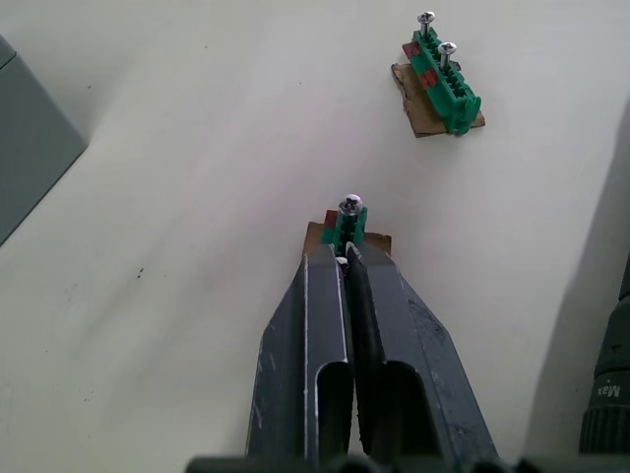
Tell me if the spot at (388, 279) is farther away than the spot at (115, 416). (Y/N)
N.

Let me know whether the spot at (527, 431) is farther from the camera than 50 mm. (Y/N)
Y.

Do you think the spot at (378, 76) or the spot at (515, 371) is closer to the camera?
The spot at (515, 371).

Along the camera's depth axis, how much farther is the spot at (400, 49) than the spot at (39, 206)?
Approx. 25 mm.

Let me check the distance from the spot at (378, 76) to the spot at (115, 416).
Approx. 154 mm.

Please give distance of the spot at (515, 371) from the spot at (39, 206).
Approx. 170 mm.

